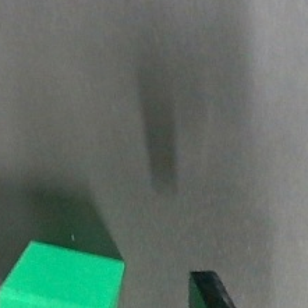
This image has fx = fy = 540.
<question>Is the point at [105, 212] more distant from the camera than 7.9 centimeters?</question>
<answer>yes</answer>
